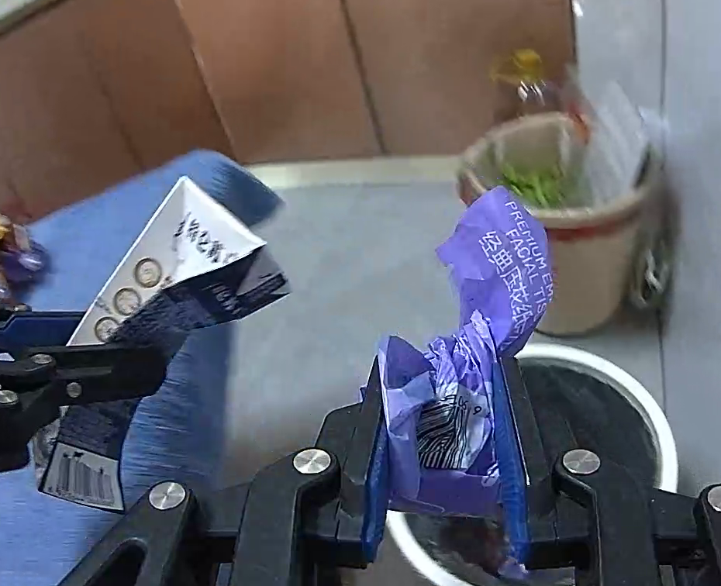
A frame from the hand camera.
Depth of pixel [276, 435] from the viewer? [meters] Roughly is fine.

I'd estimate 0.77 meters.

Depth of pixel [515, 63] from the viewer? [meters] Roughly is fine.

I'd estimate 0.75 meters.

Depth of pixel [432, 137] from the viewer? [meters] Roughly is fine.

I'd estimate 1.02 meters.

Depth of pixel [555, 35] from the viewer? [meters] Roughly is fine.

I'd estimate 0.74 meters.

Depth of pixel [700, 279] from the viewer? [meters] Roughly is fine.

I'd estimate 0.43 meters.

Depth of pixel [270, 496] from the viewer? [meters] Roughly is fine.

I'd estimate 0.07 meters.

